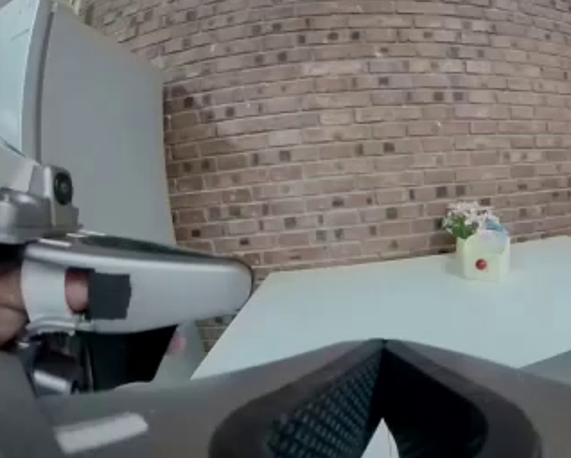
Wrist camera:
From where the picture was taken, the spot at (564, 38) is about 55.6 centimetres away.
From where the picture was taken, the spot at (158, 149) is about 94.2 centimetres away.
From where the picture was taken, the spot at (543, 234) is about 75.4 centimetres away.
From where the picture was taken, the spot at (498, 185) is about 77.0 centimetres away.
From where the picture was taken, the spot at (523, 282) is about 51.2 centimetres away.
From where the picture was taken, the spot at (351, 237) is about 93.4 centimetres away.
